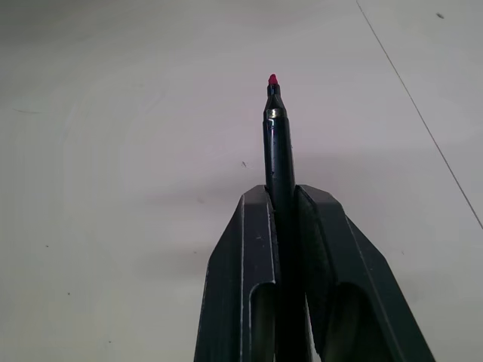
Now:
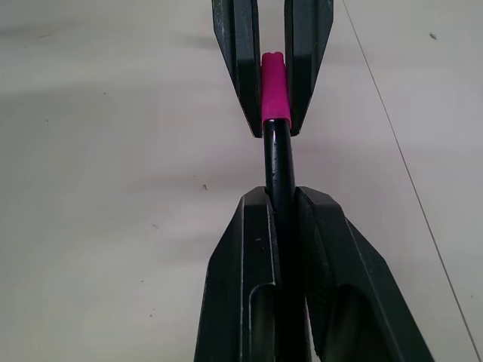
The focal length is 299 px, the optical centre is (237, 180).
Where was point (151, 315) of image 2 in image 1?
[173, 290]
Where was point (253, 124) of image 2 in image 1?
moved
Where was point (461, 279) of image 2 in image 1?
[476, 232]
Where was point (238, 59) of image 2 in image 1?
moved
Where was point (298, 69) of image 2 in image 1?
moved
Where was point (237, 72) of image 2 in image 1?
moved
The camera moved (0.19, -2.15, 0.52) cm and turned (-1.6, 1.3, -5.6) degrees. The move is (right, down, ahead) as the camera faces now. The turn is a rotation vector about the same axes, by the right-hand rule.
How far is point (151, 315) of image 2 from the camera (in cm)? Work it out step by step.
Match in image 1: (173, 290)
Lens distortion: small
Corrected for the turn = (173, 290) rotated by (1.6, -1.3, 5.6) degrees = (157, 274)
Parallax in y = 274 − 315 = -41 px
Pixels from centre = 274 − 180 = 94 px
Depth = (focal length × move down − pixels from centre × move ahead) ÷ parallax = (299 × (-2.15) − 94 × 0.52) ÷ (-41) = (-642.85 − 48.88) ÷ (-41) = -691.73 ÷ (-41) = 16.9 cm
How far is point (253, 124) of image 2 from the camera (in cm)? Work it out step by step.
Match in image 1: it moved, so can't triangulate
Estimated depth ≈ 10.5 cm
